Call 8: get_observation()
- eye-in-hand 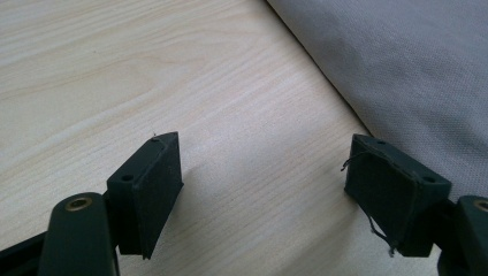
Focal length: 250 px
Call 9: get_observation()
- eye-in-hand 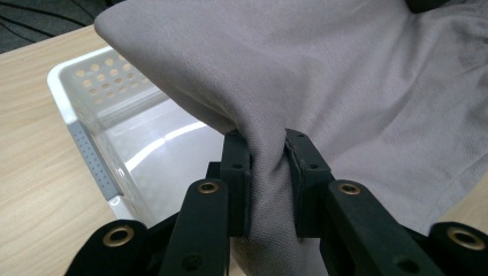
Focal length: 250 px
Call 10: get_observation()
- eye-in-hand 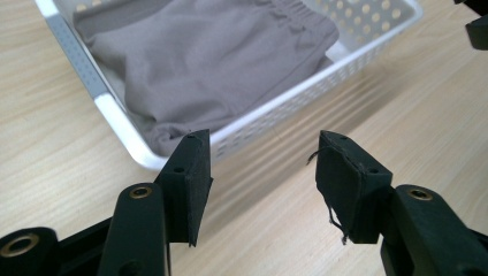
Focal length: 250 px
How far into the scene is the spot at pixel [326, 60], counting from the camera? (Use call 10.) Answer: The depth is 10.8 in.
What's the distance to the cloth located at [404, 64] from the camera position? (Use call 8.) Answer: 4.2 in from the camera.
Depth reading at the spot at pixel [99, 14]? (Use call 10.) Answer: Depth: 9.9 in.
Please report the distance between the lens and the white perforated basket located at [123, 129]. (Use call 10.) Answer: Its depth is about 5.8 in.
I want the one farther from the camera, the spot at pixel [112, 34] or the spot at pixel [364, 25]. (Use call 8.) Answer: The spot at pixel [112, 34], it's more distant.
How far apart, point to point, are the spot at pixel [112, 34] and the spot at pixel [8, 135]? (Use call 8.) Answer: Around 3.0 in.
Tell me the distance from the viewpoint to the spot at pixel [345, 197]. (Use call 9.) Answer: It's 2.6 in away.
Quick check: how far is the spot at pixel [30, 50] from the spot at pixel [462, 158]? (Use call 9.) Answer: The distance is about 18.8 in.
